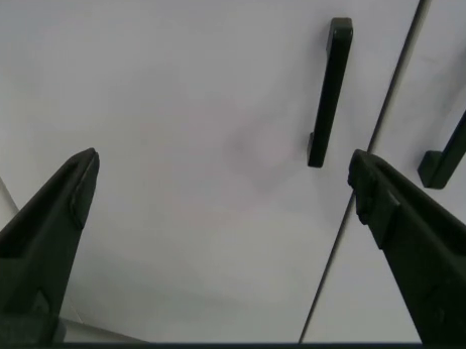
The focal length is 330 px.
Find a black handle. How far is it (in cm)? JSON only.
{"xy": [340, 35], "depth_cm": 19.5}
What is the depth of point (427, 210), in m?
0.090
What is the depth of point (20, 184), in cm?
40.6
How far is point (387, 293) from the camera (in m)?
0.342
